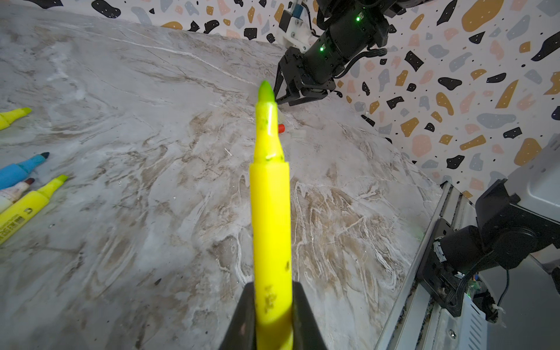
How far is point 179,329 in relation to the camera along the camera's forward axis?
0.172 m

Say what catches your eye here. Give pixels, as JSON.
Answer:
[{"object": "yellow pen", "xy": [270, 212]}, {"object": "white red-ended pen", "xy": [13, 194]}]

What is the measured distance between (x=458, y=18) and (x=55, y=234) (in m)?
0.811

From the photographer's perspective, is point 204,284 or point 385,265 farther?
point 385,265

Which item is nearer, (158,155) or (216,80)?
(158,155)

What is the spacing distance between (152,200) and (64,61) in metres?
0.273

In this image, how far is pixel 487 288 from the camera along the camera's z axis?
1.179 feet

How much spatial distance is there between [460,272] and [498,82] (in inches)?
17.17

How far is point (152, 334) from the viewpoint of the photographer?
16.3cm

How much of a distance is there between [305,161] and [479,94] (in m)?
0.486

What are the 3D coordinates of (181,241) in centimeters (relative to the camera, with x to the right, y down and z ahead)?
(-10.4, 5.8, 21.4)

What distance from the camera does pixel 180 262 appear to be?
20.1cm

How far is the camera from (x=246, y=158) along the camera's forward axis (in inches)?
12.73

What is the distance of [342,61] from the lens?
0.978 feet

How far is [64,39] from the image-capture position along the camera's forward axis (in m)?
0.326

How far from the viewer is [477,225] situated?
11.83 inches

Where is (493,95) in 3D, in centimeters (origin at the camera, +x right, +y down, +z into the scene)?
(51.6, -19.8, 47.1)

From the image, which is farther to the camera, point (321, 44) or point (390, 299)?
point (321, 44)
